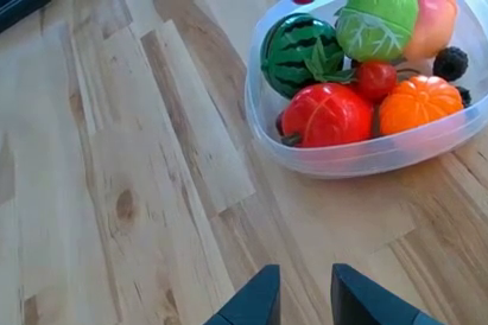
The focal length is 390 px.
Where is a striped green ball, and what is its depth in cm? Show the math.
Pixel: (298, 31)
Opposite edges: (271, 85), (321, 20)
Size in pixels = sqrt((321 - 271)^2 + (85 - 20)^2) = 82 px
Real size: about 5.9 cm
Depth = focal length * real size / size in pixels = 390 * 5.9 / 82 = 28.1 cm
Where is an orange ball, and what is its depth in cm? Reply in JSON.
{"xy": [423, 100], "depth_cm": 25.5}
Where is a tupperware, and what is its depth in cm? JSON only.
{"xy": [386, 153], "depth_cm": 25.1}
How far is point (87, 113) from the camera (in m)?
0.430
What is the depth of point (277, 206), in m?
0.290
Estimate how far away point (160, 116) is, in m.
0.377
